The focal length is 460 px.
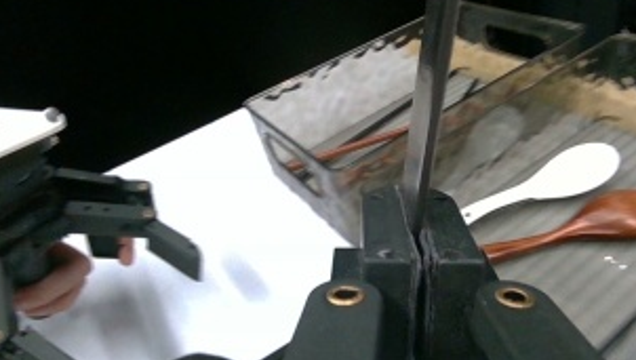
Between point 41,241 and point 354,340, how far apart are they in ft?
0.888

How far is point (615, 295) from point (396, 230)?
24.0 centimetres

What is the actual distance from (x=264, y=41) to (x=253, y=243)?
0.552m

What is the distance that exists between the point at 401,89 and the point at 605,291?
298mm

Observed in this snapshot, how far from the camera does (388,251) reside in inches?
3.00

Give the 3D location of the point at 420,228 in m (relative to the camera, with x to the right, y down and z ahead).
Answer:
(0.020, 0.009, 0.086)

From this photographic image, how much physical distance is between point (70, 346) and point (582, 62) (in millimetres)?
438

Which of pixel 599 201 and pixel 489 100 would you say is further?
pixel 489 100

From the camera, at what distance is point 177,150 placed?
53.5 centimetres

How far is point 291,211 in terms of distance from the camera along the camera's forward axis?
39.5 centimetres

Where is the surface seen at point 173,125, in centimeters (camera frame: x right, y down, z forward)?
(-24.4, -9.3, 80.7)

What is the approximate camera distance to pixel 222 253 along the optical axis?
37.7 centimetres

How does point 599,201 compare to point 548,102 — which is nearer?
point 599,201

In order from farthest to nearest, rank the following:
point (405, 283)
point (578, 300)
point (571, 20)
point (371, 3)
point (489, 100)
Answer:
point (571, 20)
point (371, 3)
point (489, 100)
point (578, 300)
point (405, 283)

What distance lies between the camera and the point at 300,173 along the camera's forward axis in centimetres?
37.3

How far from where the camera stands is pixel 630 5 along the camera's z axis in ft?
4.186

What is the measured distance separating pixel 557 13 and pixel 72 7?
1.268 metres

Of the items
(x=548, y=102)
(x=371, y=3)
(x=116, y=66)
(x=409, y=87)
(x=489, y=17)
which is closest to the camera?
(x=548, y=102)

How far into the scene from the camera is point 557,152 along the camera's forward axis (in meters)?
0.363

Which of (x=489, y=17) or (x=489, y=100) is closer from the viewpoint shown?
(x=489, y=100)

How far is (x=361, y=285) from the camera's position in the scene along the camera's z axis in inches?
2.76

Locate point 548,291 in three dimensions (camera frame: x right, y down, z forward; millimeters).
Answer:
(141, 68, 267)

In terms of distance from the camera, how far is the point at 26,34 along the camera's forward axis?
0.640 meters
